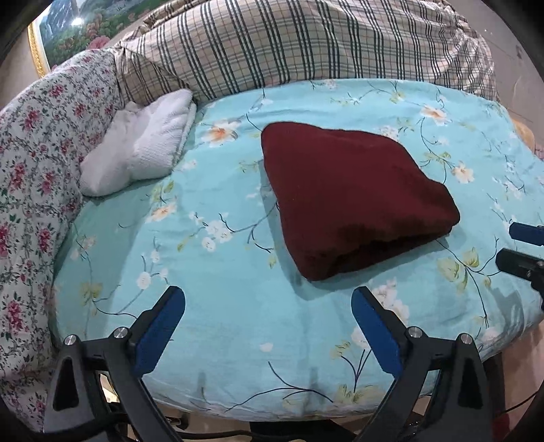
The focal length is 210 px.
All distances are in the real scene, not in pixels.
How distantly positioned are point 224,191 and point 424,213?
0.30 metres

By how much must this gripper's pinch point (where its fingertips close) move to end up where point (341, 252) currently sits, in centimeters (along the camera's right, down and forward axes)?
(6.8, -1.3, 5.3)

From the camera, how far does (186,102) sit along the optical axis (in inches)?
19.69

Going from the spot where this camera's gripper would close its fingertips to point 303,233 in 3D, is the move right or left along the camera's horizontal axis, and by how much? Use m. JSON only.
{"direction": "right", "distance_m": 0.034}

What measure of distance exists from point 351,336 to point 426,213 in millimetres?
157

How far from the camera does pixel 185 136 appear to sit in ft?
1.61

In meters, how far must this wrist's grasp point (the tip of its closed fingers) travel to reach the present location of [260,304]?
0.10

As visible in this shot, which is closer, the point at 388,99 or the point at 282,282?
the point at 282,282

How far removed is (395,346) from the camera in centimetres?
6.1

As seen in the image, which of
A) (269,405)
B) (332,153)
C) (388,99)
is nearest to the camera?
(269,405)

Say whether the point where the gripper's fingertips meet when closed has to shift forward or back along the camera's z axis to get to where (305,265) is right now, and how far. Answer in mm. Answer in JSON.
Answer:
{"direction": "forward", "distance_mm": 70}

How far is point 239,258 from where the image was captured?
261 mm

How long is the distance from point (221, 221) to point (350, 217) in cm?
19.0

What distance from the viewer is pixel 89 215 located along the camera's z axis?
15.29 inches

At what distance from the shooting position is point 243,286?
0.772ft

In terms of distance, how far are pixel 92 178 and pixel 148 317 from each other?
1.760 feet

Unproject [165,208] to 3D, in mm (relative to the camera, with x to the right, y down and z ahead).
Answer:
(-187, -36, 351)

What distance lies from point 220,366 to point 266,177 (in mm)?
286

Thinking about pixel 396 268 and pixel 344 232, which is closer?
pixel 344 232

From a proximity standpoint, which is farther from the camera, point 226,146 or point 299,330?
point 226,146

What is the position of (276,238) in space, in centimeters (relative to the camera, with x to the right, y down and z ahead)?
(1.1, 1.3, 26.8)

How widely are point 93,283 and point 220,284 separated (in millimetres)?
262

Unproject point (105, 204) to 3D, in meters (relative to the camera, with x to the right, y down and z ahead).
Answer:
(-0.408, -0.060, 0.409)

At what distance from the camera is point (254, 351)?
0.19 meters

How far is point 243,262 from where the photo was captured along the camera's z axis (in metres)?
0.26

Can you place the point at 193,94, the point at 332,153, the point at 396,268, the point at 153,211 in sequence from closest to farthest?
the point at 396,268 < the point at 332,153 < the point at 153,211 < the point at 193,94

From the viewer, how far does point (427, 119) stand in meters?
0.37
